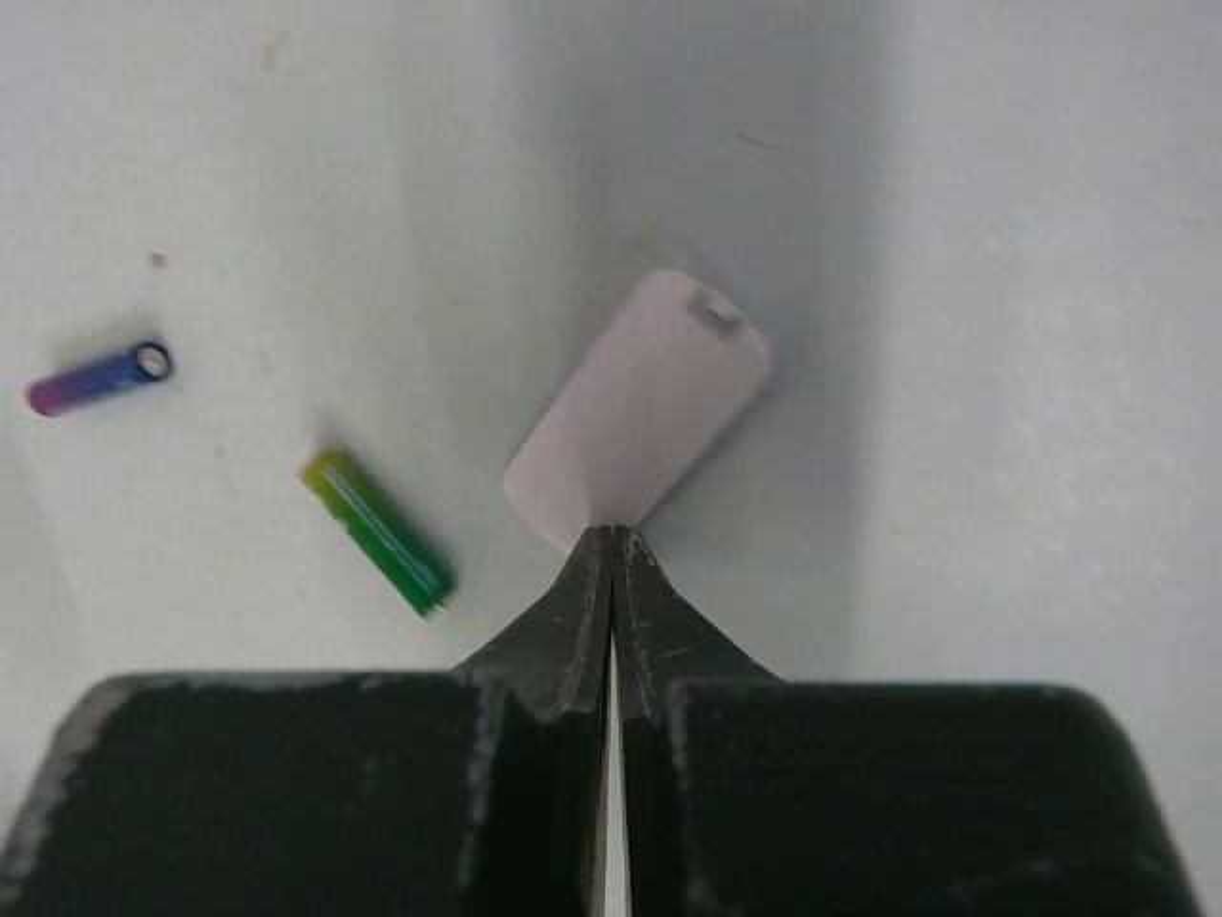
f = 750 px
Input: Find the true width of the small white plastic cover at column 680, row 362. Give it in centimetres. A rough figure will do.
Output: Approx. 3 centimetres
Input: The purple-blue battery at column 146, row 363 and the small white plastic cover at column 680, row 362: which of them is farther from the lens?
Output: The purple-blue battery
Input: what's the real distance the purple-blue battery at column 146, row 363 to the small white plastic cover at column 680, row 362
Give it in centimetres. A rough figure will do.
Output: Approx. 13 centimetres
